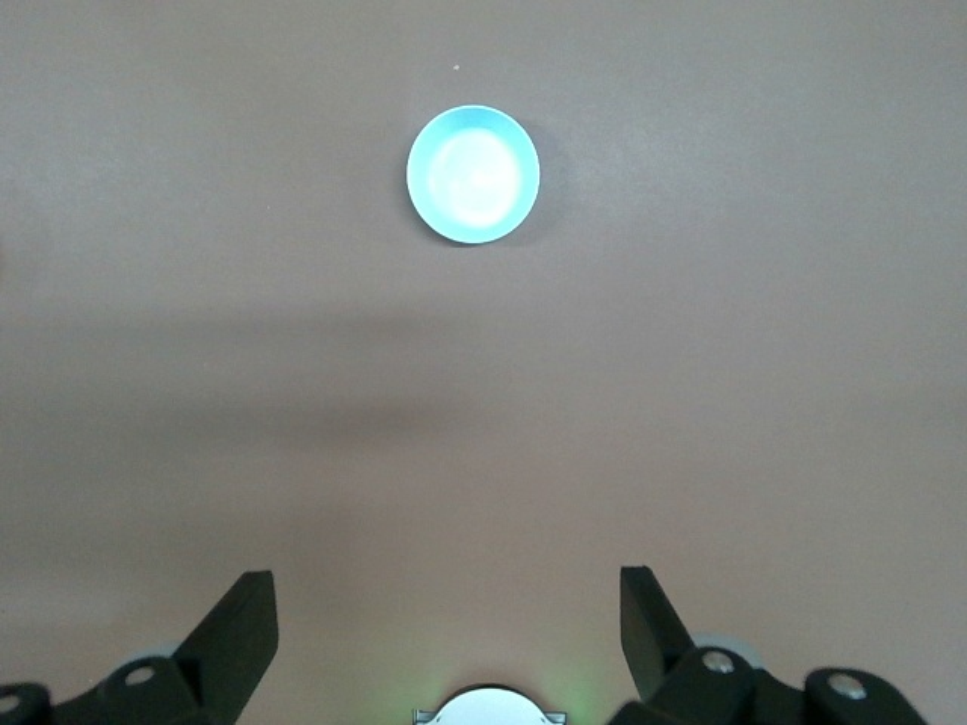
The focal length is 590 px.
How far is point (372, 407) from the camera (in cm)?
62.0
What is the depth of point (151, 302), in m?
0.597
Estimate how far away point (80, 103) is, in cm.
55.3
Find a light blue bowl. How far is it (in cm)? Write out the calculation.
Location: (472, 166)
Edge pixels: (472, 106), (472, 242)
Span in the image = 242 - 106 = 136 px
Actual span ≈ 12.4 cm
Distance from the camera = focal length * actual span / span in the image = 590 * 12.4 / 136 = 53.8 cm
